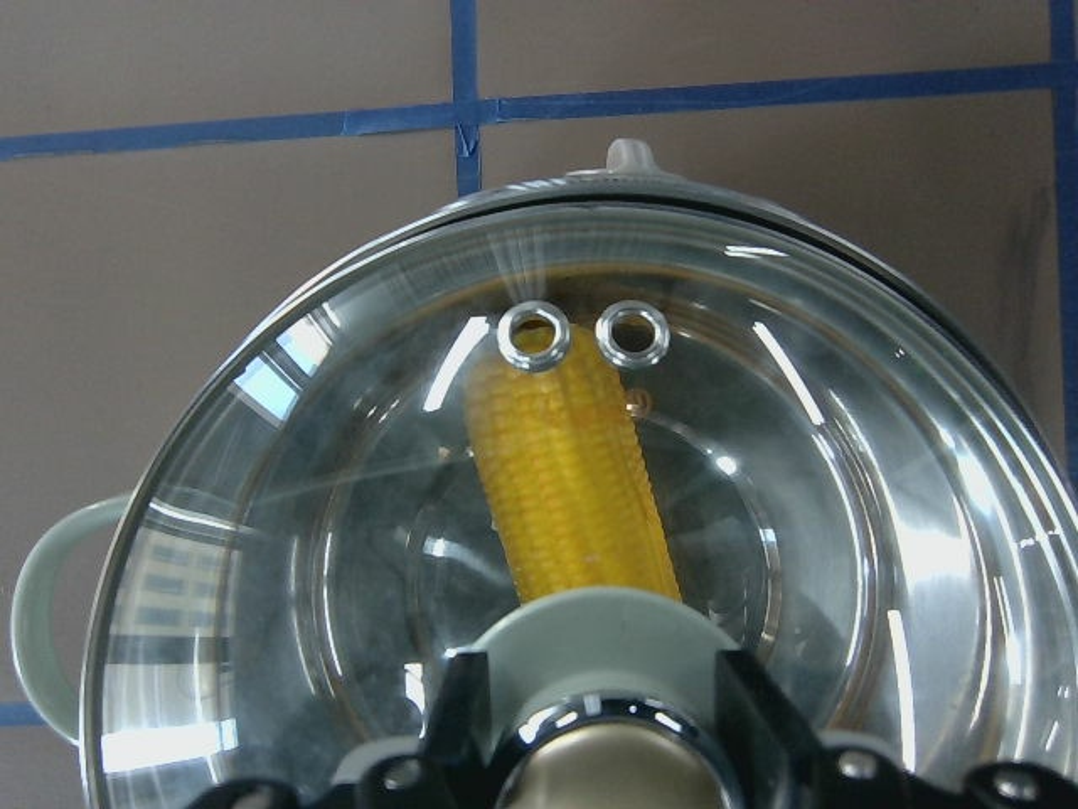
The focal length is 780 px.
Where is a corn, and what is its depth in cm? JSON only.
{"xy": [560, 459], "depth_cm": 22.2}
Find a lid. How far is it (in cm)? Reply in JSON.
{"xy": [627, 378], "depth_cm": 23.5}
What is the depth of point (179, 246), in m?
0.320
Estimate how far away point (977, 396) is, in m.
0.186
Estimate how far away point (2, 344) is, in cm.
32.3
